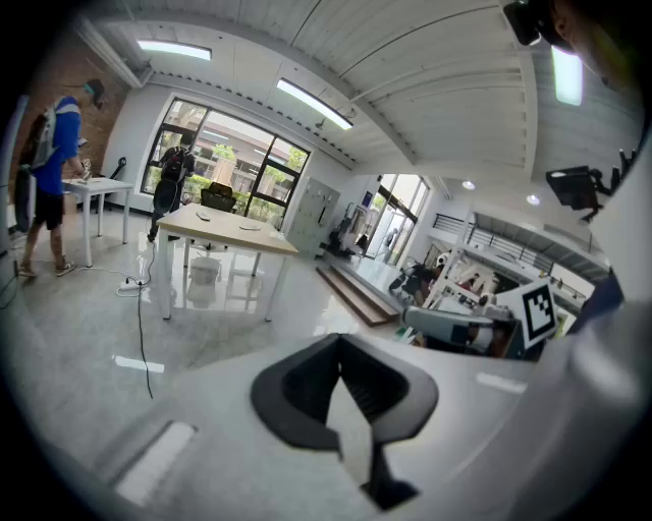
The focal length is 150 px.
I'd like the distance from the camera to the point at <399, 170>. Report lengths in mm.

2634 millimeters

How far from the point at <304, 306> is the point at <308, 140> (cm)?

349.5 centimeters

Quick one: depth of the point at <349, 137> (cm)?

266.9 centimeters

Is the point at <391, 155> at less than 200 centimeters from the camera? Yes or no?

no

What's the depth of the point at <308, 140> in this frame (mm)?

3001 millimeters

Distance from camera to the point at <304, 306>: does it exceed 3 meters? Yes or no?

no

